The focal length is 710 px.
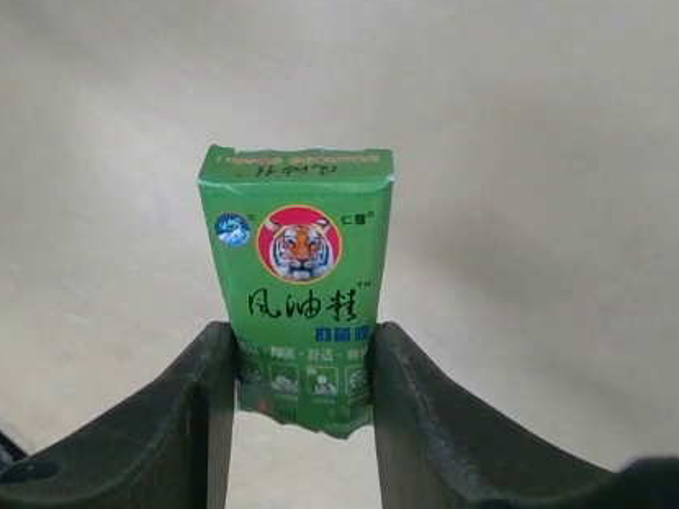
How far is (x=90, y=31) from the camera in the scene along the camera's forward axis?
0.796 ft

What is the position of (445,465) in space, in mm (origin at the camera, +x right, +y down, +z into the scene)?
(11, 22, 75)

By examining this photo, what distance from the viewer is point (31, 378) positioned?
0.274m

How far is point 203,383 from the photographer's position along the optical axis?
0.105 metres

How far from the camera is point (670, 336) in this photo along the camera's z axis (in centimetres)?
22.3

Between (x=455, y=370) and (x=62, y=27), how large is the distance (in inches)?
7.08

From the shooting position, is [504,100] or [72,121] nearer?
[504,100]

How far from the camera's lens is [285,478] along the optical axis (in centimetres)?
26.0

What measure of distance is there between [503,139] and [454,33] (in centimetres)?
3.6

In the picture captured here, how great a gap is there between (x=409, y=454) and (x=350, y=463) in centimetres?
17.2

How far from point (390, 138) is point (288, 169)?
0.354ft

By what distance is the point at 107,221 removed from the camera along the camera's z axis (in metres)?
0.255

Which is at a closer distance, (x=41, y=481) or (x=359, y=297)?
(x=41, y=481)

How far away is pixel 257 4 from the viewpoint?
0.753 feet

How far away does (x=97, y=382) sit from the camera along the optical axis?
0.268 meters

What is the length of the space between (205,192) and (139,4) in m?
0.142

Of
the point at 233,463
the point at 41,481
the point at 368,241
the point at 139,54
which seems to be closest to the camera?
the point at 41,481

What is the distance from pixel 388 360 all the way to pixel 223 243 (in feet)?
0.118

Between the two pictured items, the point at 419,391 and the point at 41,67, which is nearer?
the point at 419,391

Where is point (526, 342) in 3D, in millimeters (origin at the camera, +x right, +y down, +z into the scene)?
(60, 29, 233)

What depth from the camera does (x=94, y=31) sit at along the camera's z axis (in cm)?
24.3

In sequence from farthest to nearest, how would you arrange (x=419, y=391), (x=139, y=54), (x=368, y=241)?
(x=139, y=54) → (x=368, y=241) → (x=419, y=391)

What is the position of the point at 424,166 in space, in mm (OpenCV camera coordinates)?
(27, -28, 229)
